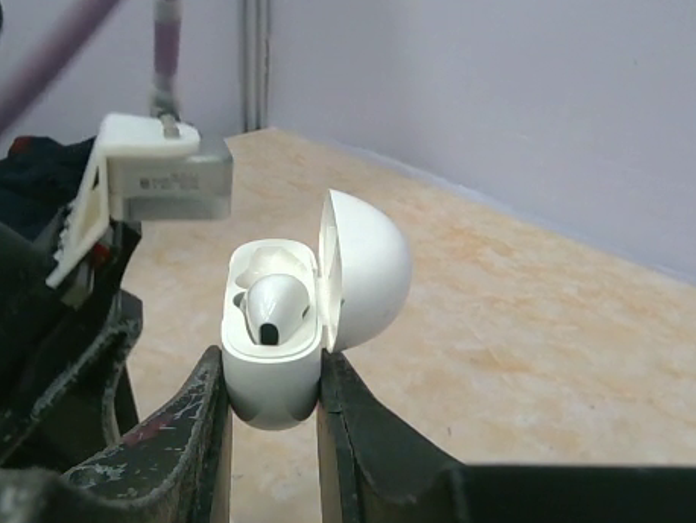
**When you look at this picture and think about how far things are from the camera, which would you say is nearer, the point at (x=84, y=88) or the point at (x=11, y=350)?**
The point at (x=11, y=350)

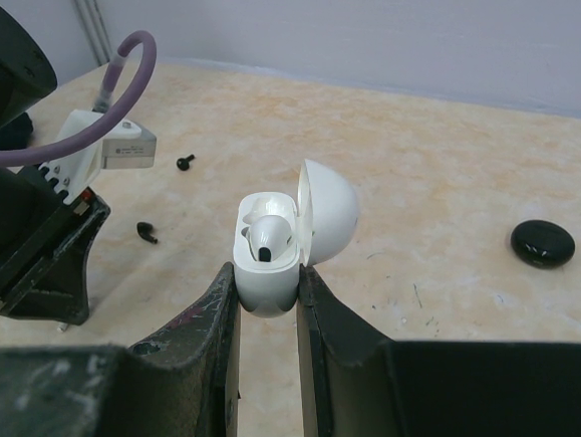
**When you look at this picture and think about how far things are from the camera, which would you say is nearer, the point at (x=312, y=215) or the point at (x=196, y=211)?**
The point at (x=312, y=215)

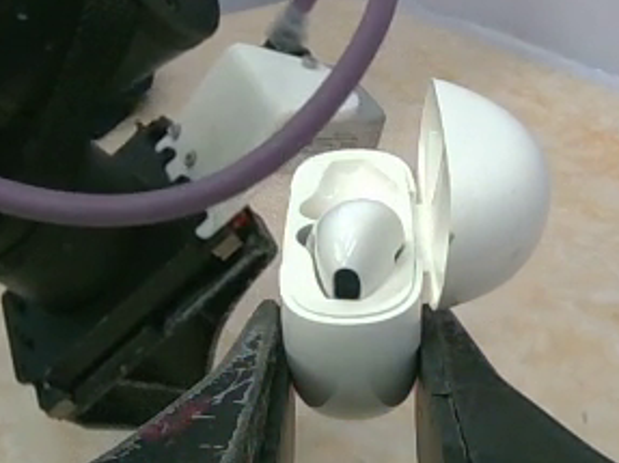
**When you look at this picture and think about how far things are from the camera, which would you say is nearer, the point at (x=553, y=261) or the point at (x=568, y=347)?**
The point at (x=568, y=347)

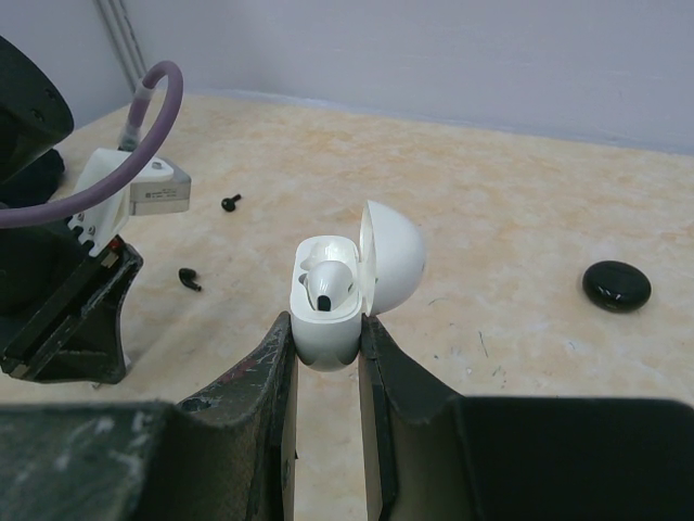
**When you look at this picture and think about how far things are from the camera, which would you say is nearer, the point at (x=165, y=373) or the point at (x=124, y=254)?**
The point at (x=124, y=254)

